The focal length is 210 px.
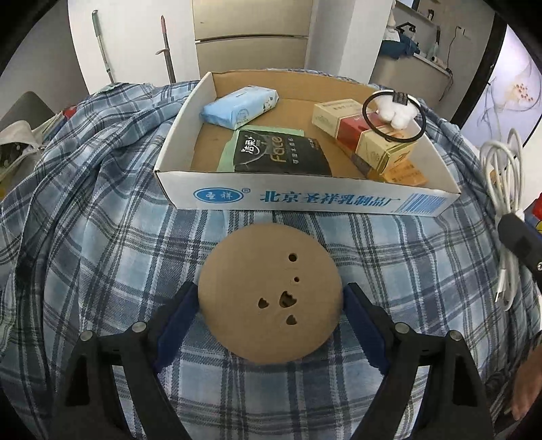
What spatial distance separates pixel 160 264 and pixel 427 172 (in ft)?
0.828

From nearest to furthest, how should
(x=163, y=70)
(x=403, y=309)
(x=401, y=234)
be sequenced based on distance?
(x=403, y=309)
(x=401, y=234)
(x=163, y=70)

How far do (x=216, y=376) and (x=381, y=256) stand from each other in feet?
0.446

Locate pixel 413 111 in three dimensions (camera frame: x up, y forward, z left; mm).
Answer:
(101, 126, -122)

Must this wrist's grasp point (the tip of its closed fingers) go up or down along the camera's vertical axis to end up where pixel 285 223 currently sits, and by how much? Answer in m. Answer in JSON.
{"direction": "up", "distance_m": 0.038}

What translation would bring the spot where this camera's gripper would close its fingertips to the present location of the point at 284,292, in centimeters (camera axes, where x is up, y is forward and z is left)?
(0.0, -2.3, -0.7)

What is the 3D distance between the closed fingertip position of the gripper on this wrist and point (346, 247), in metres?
0.057

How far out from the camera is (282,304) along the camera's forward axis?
4.17 inches

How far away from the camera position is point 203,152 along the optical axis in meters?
0.170

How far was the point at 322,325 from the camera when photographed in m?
0.099

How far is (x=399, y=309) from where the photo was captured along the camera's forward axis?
11.6cm

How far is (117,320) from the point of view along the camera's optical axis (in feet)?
0.327

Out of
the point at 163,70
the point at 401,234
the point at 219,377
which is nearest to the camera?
the point at 219,377

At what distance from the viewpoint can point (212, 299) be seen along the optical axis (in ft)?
0.330

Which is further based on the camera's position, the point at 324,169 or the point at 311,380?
the point at 324,169

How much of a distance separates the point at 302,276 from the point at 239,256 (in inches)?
1.42

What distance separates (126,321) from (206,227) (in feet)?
0.288

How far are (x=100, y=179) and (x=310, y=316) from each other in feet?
0.638

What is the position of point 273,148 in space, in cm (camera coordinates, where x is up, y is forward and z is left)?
(5.2, 13.0, -0.2)

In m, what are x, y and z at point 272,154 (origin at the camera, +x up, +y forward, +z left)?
(0.046, 0.126, -0.001)

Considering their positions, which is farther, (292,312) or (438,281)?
(438,281)

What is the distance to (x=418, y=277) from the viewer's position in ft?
0.423

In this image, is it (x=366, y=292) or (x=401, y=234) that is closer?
(x=366, y=292)

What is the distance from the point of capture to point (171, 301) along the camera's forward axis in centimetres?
8.6

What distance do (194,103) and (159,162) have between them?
0.093 metres

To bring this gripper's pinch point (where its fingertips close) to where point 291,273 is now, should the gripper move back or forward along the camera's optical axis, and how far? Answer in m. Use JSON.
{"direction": "back", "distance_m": 0.019}

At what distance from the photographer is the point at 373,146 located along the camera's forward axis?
0.139 meters
